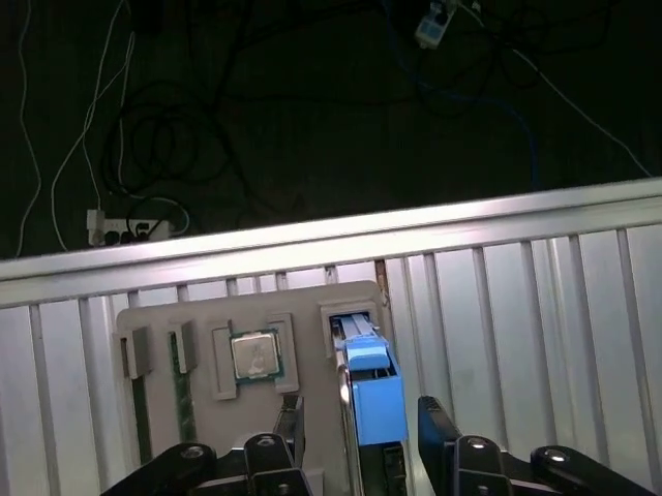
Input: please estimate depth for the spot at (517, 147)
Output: Approximately 118.7 centimeters.
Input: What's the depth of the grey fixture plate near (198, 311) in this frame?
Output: 31.8 centimeters, roughly.
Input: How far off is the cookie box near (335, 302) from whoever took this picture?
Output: I can't find the cookie box in this picture.
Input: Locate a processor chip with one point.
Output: (253, 357)
